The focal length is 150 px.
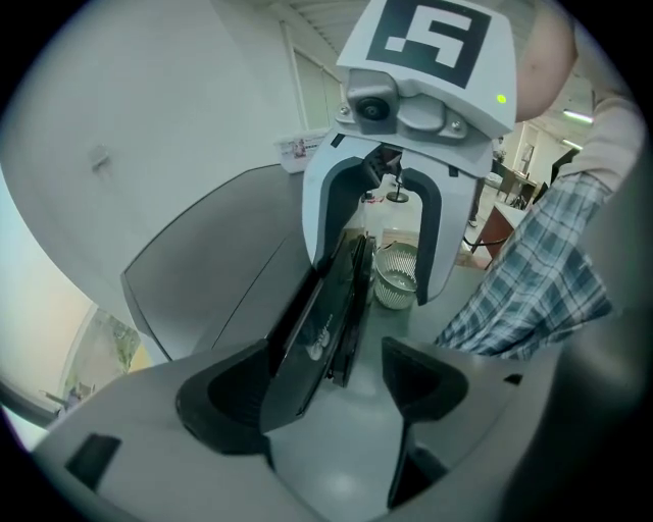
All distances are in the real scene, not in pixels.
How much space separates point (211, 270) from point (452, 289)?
144.9 cm

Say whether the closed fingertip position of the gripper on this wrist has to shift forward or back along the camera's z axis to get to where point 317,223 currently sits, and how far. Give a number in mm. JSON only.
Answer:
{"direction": "forward", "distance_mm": 26}

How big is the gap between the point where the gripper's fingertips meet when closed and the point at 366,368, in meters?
0.891

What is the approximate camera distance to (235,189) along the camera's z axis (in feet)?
1.315

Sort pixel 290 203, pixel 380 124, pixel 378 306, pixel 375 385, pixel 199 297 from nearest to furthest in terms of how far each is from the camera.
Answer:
pixel 380 124 → pixel 199 297 → pixel 290 203 → pixel 375 385 → pixel 378 306

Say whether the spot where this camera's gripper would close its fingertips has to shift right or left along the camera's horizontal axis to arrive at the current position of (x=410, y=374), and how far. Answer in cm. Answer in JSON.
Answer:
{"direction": "right", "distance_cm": 2.1}

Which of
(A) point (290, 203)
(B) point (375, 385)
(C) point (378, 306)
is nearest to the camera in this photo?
(A) point (290, 203)

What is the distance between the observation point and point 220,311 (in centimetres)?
13.2

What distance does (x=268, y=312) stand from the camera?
4.94 inches

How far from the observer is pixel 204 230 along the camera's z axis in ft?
0.833

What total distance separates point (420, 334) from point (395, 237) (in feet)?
2.719

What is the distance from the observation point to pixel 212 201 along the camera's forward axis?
378 millimetres

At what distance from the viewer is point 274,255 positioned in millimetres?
173

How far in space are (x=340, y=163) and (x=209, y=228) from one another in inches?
10.76

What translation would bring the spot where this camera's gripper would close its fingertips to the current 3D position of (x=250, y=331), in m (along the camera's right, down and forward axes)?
(-0.070, 0.004, 0.005)

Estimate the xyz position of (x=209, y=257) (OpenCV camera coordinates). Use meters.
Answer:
(-0.167, -0.009, 0.193)

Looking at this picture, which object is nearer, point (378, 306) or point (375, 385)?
point (375, 385)

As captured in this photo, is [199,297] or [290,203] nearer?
[199,297]

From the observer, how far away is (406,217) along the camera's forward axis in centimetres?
139.6

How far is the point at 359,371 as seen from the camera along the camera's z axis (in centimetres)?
76.1

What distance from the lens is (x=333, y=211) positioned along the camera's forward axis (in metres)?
0.139

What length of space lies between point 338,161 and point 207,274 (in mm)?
199

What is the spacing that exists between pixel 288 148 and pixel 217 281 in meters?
0.318

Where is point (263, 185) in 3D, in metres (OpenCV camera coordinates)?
(-0.159, -0.207, 0.362)

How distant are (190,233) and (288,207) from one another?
0.227 m

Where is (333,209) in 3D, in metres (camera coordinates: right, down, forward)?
(0.008, -0.051, 0.139)

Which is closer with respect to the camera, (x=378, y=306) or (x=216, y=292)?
(x=216, y=292)
